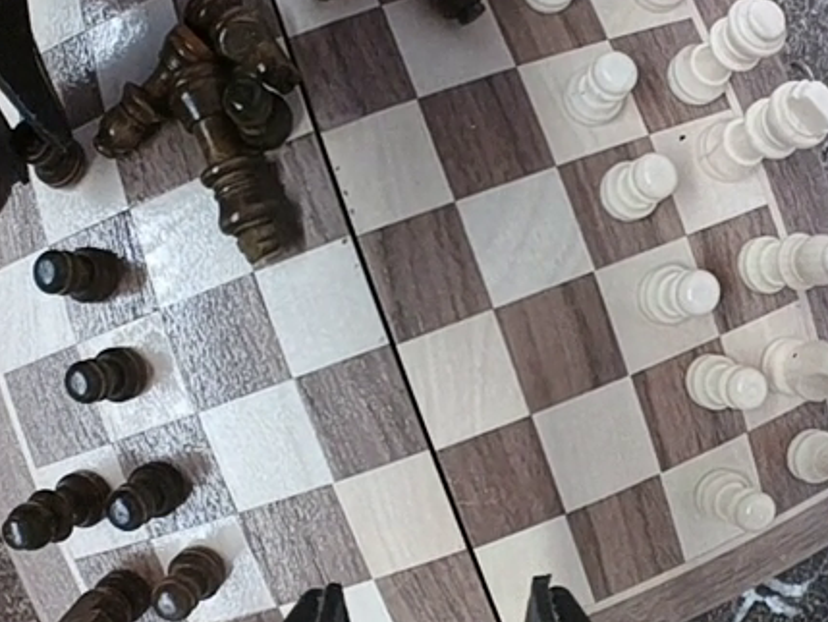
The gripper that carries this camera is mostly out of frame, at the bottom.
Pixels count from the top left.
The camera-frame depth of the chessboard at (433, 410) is 17.5 cm.
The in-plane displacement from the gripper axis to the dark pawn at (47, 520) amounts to 9.7 cm left and 2.7 cm down.
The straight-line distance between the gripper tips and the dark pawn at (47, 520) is 10.8 cm.
